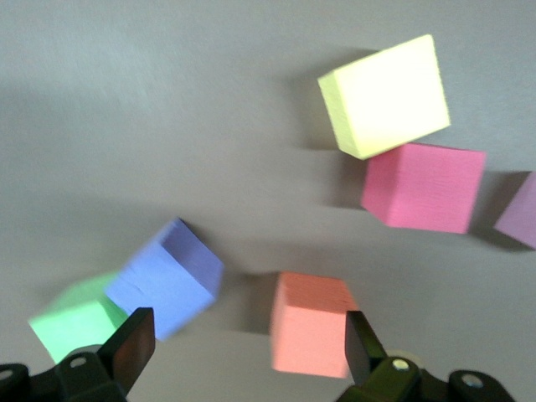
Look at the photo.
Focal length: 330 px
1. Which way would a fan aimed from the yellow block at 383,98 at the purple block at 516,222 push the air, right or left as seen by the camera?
right
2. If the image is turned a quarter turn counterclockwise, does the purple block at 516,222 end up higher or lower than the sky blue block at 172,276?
higher
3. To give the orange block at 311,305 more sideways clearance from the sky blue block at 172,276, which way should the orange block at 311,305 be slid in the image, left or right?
right
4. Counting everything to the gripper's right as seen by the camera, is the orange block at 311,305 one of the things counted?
yes
